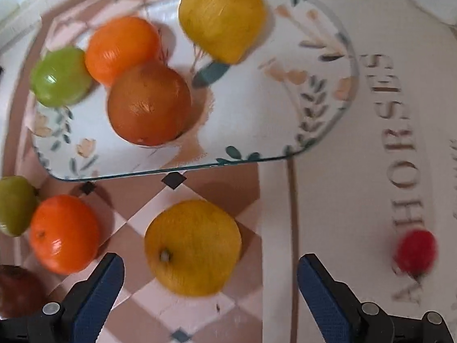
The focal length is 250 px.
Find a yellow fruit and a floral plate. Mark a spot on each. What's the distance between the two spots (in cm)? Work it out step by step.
Yellow fruit: at (191, 243), depth ≈ 11.9 cm
Floral plate: at (267, 107), depth ≈ 16.4 cm
Gap in the image plane ≈ 9.5 cm
Depth gap = 16.4 - 11.9 = 4.5 cm
Distance = √(gap in the image plane² + depth gap²) = √(9.5² + 4.5²) = 10.5 cm
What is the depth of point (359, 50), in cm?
15.9
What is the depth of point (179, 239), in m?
0.119
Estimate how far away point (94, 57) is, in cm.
15.5
